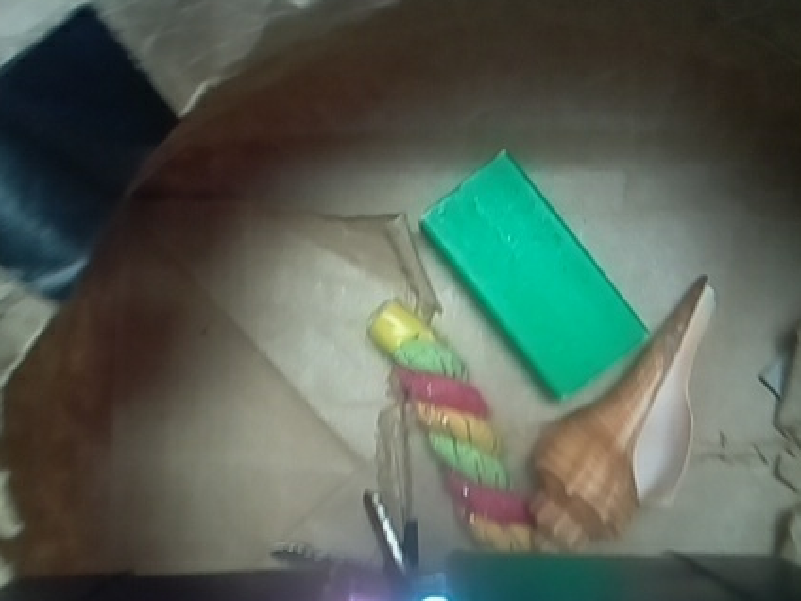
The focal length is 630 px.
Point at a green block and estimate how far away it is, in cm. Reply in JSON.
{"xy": [509, 246], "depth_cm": 16.3}
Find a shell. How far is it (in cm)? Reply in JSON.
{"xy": [584, 501], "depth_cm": 15.7}
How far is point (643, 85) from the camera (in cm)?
16.4
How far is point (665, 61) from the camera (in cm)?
16.1
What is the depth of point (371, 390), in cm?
17.6
